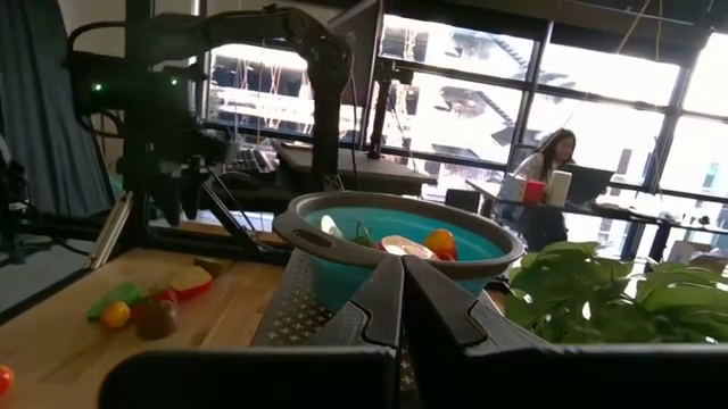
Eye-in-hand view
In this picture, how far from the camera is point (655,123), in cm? About 368cm.
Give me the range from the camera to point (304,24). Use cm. About 57cm.
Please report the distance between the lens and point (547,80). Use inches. About 142in.
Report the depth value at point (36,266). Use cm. About 57cm.
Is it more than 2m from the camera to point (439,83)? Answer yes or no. Yes.
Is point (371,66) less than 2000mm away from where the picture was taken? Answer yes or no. Yes.
